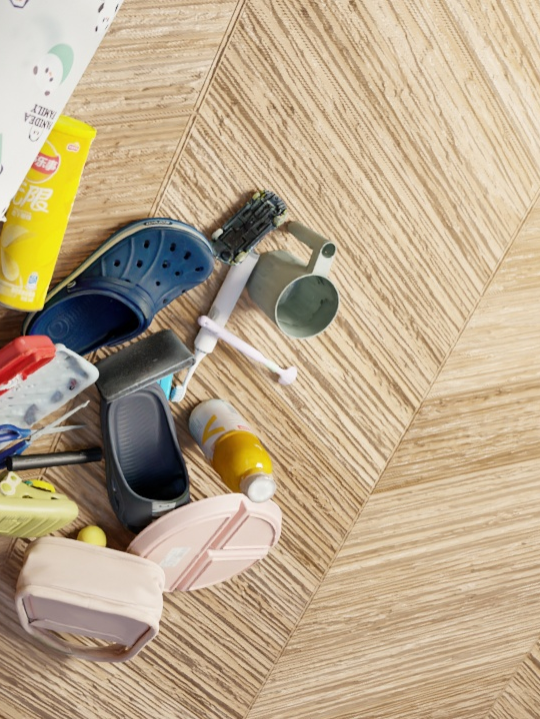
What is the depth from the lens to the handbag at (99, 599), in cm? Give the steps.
Edges: (14, 599), (162, 599)
Physical size across the line of sight ≈ 20.1 cm
Size in pixels = 162 - 14 = 148 px
Focal length ≈ 920 px
Distance = focal length · physical size / size in pixels = 920 · 20.1 / 148 = 124.9 cm
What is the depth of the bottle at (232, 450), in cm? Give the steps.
Edges: (201, 402), (267, 500)
Physical size across the line of sight ≈ 14.9 cm
Size in pixels = √((267 - 201)² + (500 - 402)²) = 118 px
Distance = focal length · physical size / size in pixels = 920 · 14.9 / 118 = 116.2 cm
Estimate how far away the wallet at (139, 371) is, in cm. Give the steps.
Edges: (96, 384), (184, 344)
Physical size across the line of sight ≈ 11.8 cm
Size in pixels = √((184 - 96)² + (384 - 344)²) = 97 px
Distance = focal length · physical size / size in pixels = 920 · 11.8 / 97 = 111.9 cm
